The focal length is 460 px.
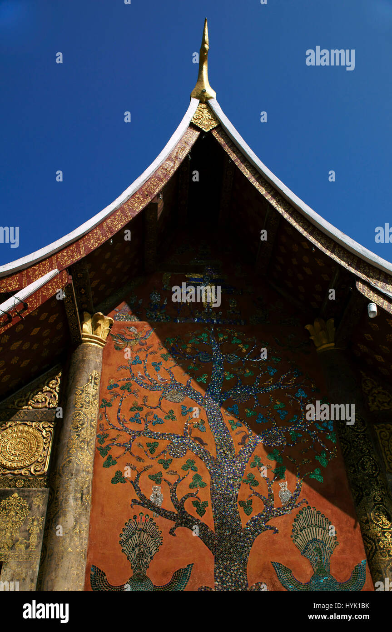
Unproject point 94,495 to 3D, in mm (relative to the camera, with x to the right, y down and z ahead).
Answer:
(-879, 1551, 3980)

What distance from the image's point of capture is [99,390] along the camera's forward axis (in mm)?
4605

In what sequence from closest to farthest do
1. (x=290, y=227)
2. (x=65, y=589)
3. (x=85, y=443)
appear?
1. (x=65, y=589)
2. (x=85, y=443)
3. (x=290, y=227)

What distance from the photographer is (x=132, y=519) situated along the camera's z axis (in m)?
3.89

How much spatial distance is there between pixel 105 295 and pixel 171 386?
1.38 metres

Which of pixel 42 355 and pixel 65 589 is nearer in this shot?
pixel 65 589

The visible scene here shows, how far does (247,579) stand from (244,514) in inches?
19.5

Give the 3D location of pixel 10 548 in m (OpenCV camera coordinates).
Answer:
(-1.48, 1.85, 3.67)

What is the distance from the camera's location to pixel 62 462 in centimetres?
402

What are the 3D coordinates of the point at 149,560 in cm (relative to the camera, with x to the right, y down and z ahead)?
(-38, 197, 371)

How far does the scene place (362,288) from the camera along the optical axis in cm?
431

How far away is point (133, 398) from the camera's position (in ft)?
15.1

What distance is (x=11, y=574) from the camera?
3547 millimetres

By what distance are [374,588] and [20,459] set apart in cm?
315

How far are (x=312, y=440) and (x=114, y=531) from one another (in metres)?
2.00

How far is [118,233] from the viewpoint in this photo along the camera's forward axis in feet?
15.9

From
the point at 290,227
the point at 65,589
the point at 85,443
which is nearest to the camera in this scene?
the point at 65,589

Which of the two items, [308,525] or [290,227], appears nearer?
[308,525]

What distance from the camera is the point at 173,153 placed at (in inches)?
206

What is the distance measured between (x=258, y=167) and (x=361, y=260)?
1584 mm

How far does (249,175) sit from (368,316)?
201 cm

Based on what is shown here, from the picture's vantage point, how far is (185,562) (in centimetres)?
372
